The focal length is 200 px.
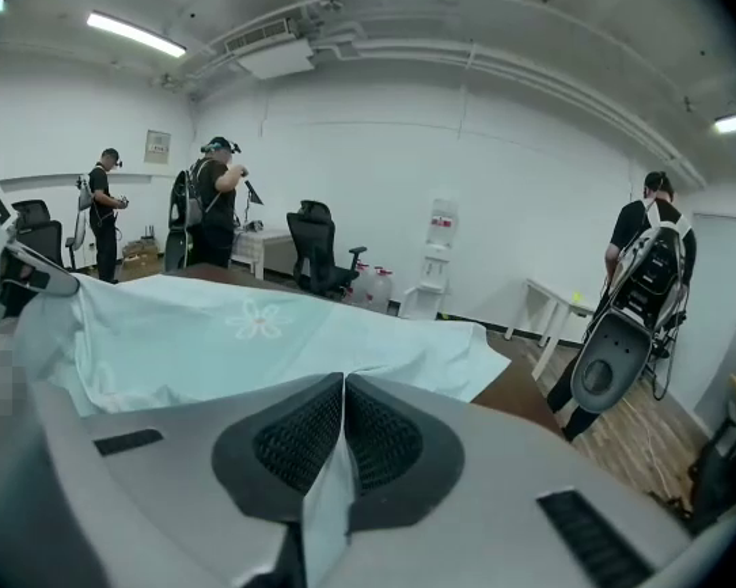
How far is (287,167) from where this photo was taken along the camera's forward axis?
7.242 ft

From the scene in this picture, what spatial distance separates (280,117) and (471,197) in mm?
2581

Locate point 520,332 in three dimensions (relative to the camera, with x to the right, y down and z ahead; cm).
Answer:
(180.9, 47.1, 218.4)

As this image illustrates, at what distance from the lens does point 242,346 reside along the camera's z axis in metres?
0.35

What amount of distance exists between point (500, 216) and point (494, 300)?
0.91m

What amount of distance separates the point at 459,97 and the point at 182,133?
4240 millimetres

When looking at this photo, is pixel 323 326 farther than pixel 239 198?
No

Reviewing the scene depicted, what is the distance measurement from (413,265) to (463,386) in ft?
6.49

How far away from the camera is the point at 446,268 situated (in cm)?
197.7

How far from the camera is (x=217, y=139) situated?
42.08 inches

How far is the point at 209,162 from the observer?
1061mm

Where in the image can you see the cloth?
(326, 500)

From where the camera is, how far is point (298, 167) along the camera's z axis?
2182mm

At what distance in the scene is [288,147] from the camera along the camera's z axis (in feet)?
6.96

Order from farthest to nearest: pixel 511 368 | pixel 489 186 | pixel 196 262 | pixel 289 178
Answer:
1. pixel 289 178
2. pixel 489 186
3. pixel 196 262
4. pixel 511 368

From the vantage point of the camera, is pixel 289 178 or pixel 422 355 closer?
pixel 422 355

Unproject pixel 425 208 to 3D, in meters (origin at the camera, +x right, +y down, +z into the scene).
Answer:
(0.620, -0.888, 2.039)

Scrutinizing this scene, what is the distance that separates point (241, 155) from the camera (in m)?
2.27
